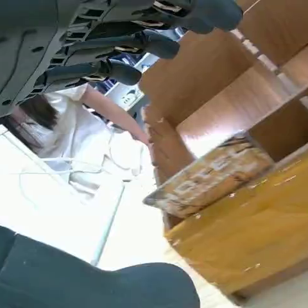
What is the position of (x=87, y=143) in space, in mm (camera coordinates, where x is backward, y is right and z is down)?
(-962, -225, -36)

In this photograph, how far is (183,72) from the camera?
0.830ft

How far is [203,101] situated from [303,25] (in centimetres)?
10.1

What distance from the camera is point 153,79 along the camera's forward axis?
257 mm

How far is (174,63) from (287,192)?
164 millimetres

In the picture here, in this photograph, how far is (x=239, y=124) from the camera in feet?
0.714

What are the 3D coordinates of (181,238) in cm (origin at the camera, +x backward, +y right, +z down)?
(-14.4, 1.5, 4.4)

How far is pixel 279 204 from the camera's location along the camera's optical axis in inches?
5.13

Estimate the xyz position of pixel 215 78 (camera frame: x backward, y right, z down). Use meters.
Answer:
(-0.254, 0.057, -0.069)

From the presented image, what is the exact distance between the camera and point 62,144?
94.1 cm

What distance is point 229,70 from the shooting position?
25.0 centimetres

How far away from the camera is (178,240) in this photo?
0.145 metres

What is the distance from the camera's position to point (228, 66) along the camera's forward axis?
24.9 cm

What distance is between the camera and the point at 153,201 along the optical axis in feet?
0.407
